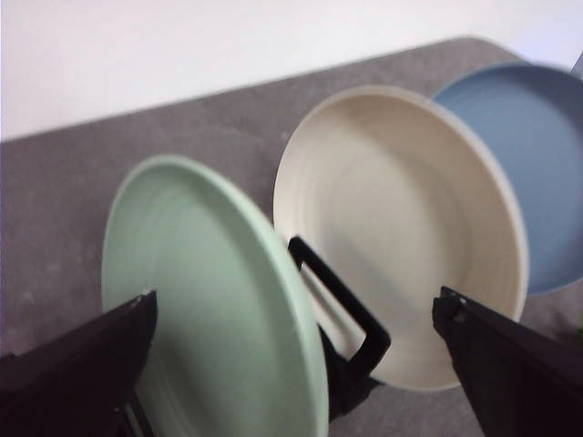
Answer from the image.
Along the gripper's pointing direction, the blue plate near (523, 108) lies ahead of the fingertips by 10 inches.
Lining the jaws up with the pale green plate near (235, 368) requires a translation of 1 inch left and 3 inches down.
The pale green plate near (235, 368) lies at roughly 9 inches from the camera.
